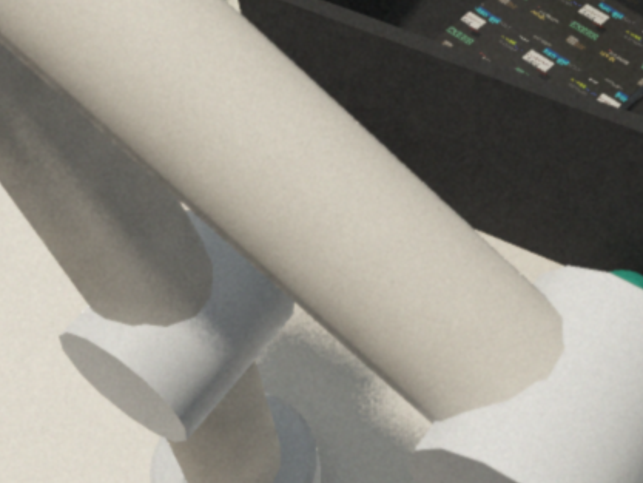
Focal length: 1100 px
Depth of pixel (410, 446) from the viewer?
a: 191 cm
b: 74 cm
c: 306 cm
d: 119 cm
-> b: 74 cm
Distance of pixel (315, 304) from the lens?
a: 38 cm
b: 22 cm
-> a: 38 cm
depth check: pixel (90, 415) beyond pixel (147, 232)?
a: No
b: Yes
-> b: Yes
